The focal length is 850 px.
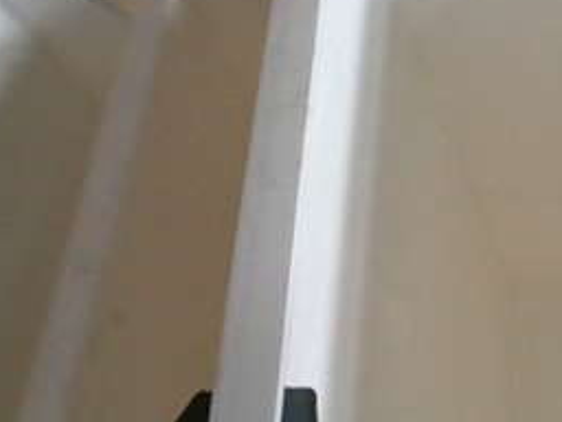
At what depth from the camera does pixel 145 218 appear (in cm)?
22.2

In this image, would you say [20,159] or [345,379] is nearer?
[345,379]

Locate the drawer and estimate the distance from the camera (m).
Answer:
(470, 308), 0.236 m

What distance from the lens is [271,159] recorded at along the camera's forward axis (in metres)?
0.161

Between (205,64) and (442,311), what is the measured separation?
0.317 ft

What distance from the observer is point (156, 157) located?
23.1cm

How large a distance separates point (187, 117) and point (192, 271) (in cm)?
4.5

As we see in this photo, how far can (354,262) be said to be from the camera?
0.214m

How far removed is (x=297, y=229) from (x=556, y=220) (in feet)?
0.348

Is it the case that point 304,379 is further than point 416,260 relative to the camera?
No

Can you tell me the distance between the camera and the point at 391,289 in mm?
224

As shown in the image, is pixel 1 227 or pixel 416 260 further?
pixel 1 227

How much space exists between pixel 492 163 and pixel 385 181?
35 mm

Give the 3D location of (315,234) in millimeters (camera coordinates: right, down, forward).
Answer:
(8, 5, 202)

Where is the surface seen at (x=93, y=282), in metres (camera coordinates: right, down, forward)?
(-0.045, 0.017, 0.210)

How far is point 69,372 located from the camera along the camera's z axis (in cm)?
20.0

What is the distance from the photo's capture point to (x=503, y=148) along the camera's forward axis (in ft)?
0.791

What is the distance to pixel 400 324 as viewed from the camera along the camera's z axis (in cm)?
22.3
